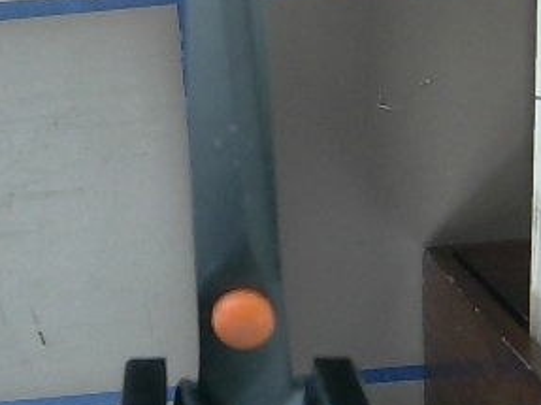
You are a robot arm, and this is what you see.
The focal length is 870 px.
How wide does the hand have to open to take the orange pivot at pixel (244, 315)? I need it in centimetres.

1.0 centimetres

